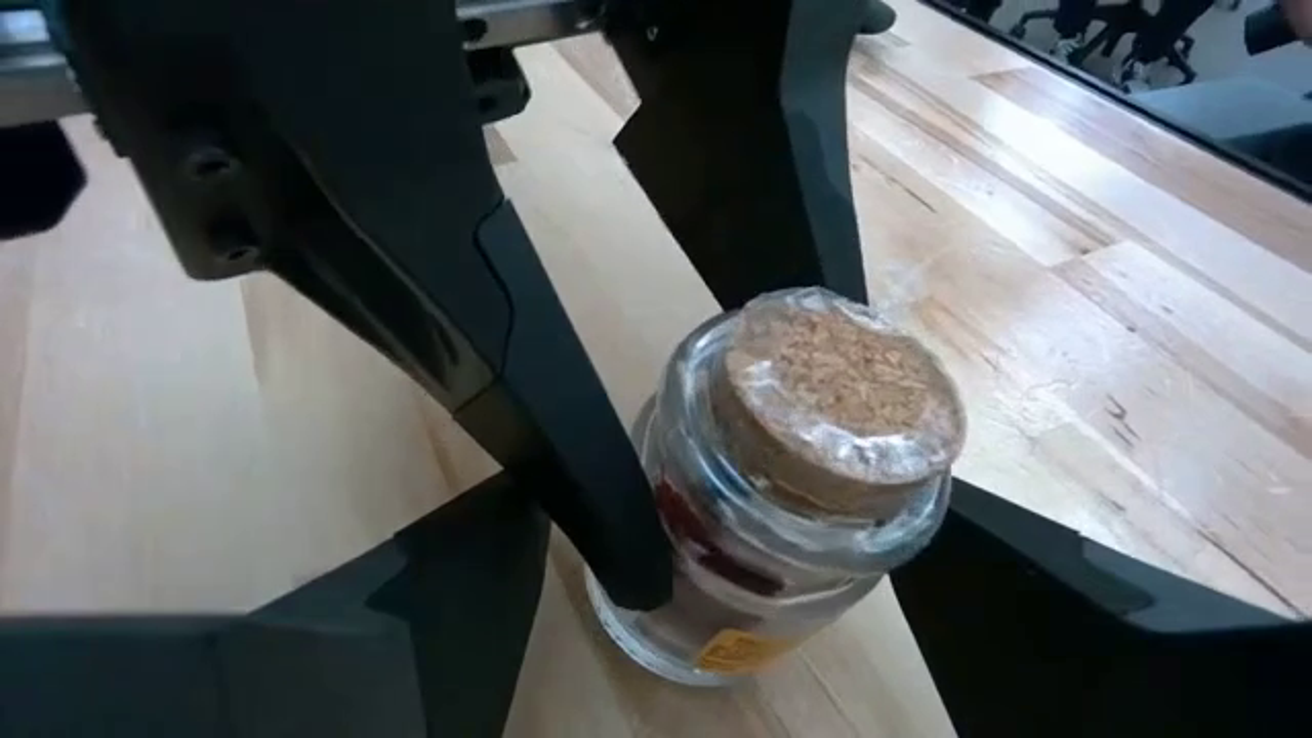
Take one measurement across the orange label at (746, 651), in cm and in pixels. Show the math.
True size: about 1.2 cm
Endpoints: (702, 651), (782, 651)
Size in pixels = 782 - 702 = 80 px
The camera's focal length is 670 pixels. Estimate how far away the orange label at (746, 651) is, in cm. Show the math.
Depth = focal length * true size / size in pixels = 670 * 1.2 / 80 = 10.1 cm
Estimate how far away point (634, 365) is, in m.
0.171
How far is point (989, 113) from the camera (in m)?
0.294
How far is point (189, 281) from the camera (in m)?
0.178
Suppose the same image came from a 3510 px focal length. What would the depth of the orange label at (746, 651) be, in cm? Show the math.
Depth = focal length * true size / size in pixels = 3510 * 1.2 / 80 = 52.6 cm
